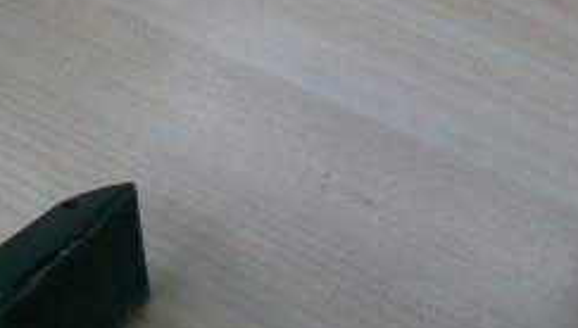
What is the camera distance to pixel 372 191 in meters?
0.133

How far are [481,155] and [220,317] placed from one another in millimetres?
78

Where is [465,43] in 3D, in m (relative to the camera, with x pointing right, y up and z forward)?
(0.053, 0.036, 0.151)

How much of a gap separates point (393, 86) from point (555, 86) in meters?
0.047

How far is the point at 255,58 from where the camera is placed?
0.514ft

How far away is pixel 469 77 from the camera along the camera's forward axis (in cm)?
14.5

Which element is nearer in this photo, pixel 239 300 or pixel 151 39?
pixel 239 300

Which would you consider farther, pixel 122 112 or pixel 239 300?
pixel 122 112

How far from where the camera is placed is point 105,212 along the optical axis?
0.084 metres

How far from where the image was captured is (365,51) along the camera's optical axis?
15.3 cm

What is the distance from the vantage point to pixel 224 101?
151 millimetres

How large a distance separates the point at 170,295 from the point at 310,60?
0.250 feet

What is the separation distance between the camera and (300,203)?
0.134 meters

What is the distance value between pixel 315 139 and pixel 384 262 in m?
0.039

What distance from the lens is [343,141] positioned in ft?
0.461

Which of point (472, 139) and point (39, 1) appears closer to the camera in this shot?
point (472, 139)

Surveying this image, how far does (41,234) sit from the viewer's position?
0.254 feet

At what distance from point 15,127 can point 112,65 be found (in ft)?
0.104

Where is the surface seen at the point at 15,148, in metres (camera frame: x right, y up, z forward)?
(-0.075, 0.004, 0.151)

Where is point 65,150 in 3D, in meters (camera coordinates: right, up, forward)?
(-0.060, 0.004, 0.149)

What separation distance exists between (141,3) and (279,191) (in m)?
0.081
